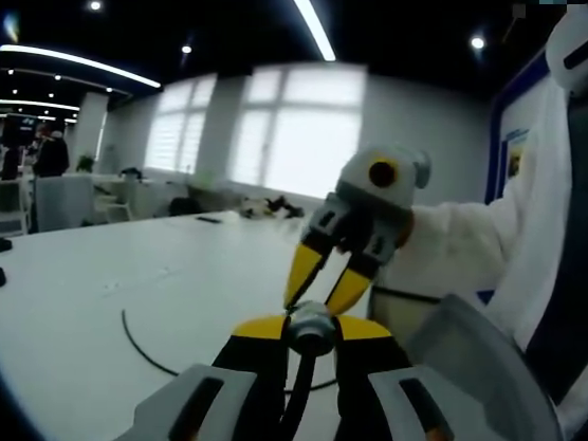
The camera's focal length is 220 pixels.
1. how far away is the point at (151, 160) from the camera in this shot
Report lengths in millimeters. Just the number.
3397
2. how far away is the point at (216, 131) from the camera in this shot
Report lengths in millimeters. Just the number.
2892
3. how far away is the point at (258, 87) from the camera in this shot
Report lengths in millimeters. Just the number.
2618
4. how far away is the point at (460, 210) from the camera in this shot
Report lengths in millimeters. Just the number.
259
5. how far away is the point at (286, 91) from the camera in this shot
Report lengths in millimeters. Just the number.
2506
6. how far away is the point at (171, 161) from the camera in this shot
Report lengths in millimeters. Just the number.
3230
